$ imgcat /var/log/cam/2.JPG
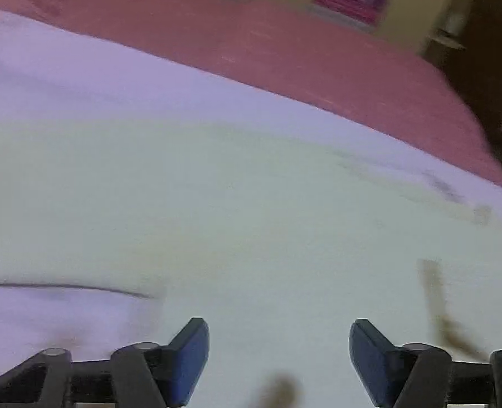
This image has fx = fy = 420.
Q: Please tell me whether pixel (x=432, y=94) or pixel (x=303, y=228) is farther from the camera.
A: Comparing how far pixel (x=432, y=94) and pixel (x=303, y=228) are from the camera, the farther is pixel (x=432, y=94).
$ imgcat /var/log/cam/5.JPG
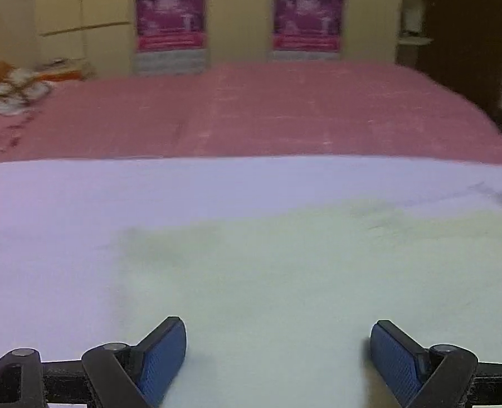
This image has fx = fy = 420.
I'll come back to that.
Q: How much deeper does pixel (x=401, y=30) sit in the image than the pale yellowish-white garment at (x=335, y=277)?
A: The camera's distance to pixel (x=401, y=30) is greater than its distance to the pale yellowish-white garment at (x=335, y=277) by 2.3 meters.
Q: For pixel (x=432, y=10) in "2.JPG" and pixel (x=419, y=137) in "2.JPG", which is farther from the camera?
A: Looking at pixel (x=432, y=10) in "2.JPG" and pixel (x=419, y=137) in "2.JPG", the one further back is pixel (x=432, y=10) in "2.JPG".
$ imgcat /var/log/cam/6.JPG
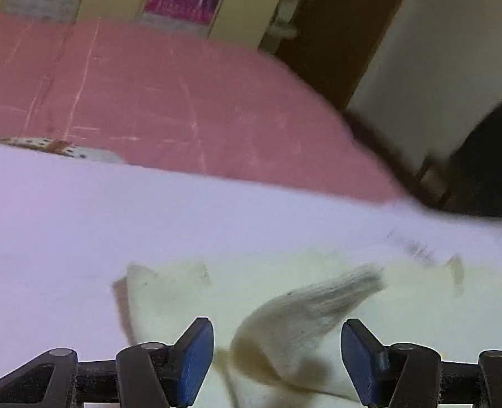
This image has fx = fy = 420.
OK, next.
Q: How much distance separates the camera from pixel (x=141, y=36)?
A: In this image, the depth of pixel (x=141, y=36) is roughly 1.5 meters.
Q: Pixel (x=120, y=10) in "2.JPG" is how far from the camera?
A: The estimated depth of pixel (x=120, y=10) in "2.JPG" from the camera is 1.3 meters.
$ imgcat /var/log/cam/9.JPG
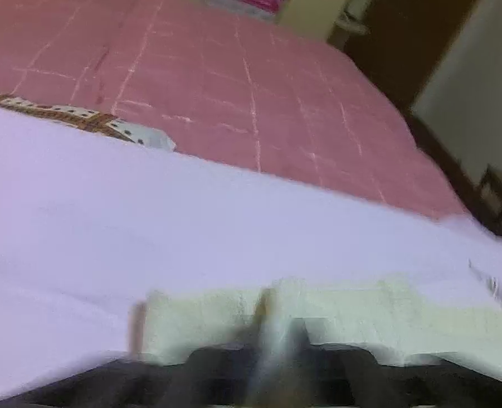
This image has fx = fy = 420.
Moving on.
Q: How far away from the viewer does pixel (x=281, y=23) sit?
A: From the look of it, pixel (x=281, y=23) is 2.2 meters from the camera.
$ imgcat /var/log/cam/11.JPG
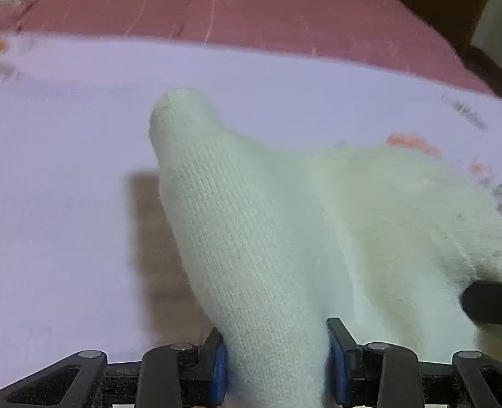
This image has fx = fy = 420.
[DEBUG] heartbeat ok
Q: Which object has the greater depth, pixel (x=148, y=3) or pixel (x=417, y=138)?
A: Of the two, pixel (x=148, y=3) and pixel (x=417, y=138), the farther is pixel (x=148, y=3).
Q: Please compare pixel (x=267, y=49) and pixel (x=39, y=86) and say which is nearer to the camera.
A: Of pixel (x=267, y=49) and pixel (x=39, y=86), the one in front from the camera's view is pixel (x=39, y=86).
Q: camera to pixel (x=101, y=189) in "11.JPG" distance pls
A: The camera's distance to pixel (x=101, y=189) in "11.JPG" comes out to 0.3 meters.
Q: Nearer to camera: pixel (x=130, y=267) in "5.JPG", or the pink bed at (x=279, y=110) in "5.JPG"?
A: Of pixel (x=130, y=267) in "5.JPG" and the pink bed at (x=279, y=110) in "5.JPG", the lower depth value goes to pixel (x=130, y=267) in "5.JPG".
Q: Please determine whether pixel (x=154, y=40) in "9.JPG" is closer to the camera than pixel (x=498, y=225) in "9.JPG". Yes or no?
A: Yes.
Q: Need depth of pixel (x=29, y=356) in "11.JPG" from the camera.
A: The estimated depth of pixel (x=29, y=356) in "11.JPG" from the camera is 0.2 meters.
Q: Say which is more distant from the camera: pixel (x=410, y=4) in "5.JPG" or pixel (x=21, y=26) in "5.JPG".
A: Of pixel (x=410, y=4) in "5.JPG" and pixel (x=21, y=26) in "5.JPG", the one farther from the camera is pixel (x=410, y=4) in "5.JPG".
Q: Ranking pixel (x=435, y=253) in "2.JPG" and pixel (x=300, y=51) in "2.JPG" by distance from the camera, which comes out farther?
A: Depth comparison of pixel (x=435, y=253) in "2.JPG" and pixel (x=300, y=51) in "2.JPG": the farther is pixel (x=300, y=51) in "2.JPG".
